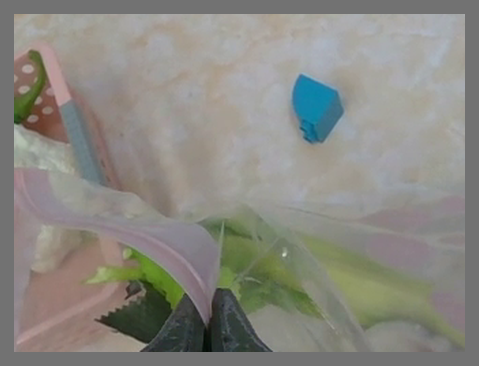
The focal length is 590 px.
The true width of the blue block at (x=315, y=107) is 1.5 in.
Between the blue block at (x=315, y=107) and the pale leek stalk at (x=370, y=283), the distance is 4.9 in.
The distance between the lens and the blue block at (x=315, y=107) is 15.9 in.
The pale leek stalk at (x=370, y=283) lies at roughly 14.6 in from the camera.
